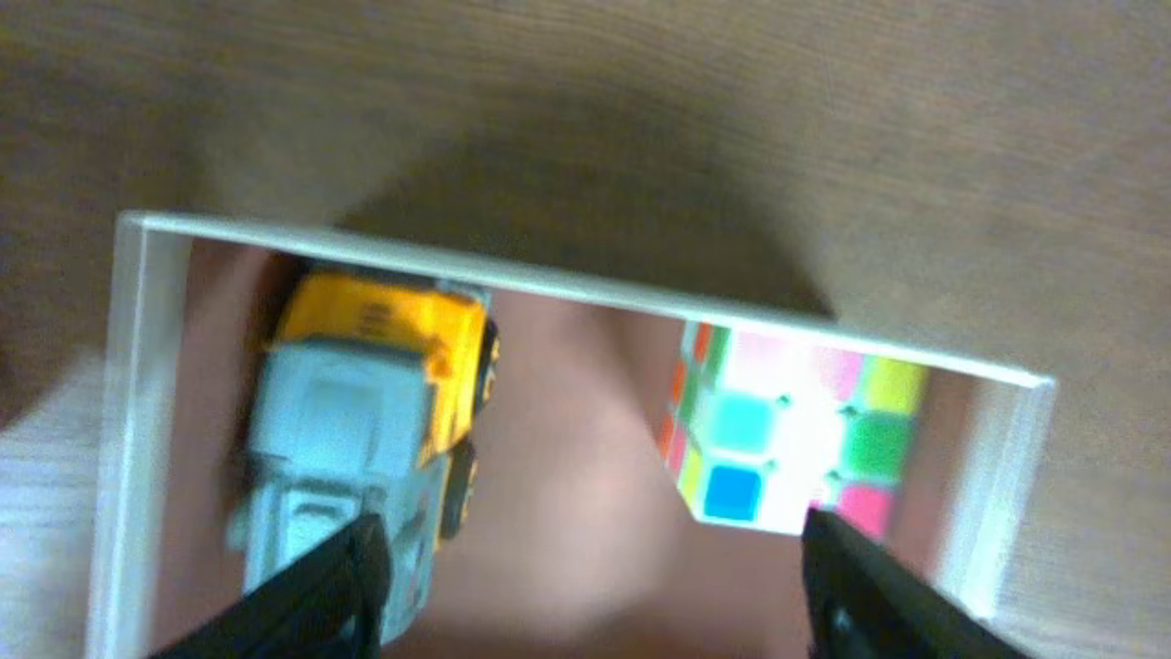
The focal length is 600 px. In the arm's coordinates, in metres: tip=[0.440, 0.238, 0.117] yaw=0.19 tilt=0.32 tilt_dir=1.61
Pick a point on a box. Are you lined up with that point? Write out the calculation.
Box: at (954, 511)
Going straight down, the gripper lands at: (564, 387)
Gap right in the image ≈ 0.153 m
Gap up in the image ≈ -0.050 m
Image right, in the arm's axes = (cos(yaw), sin(yaw)) = (cos(0.19), sin(0.19)) = (0.982, 0.189)
Image up, in the arm's axes = (-sin(yaw), cos(yaw)) = (-0.189, 0.982)
Move = gap right × image right + gap up × image up = 0.153 × (0.982, 0.189) + (-0.050) × (-0.189, 0.982) = (0.160, -0.020) m
Goal = tip + move = (0.440, 0.238) + (0.160, -0.020) = (0.600, 0.218) m
Length of the move = √(0.160² + (-0.020)²) = 0.161 m
Lined up (within 0.02 m)? 0.161 ≥ 0.02, so no
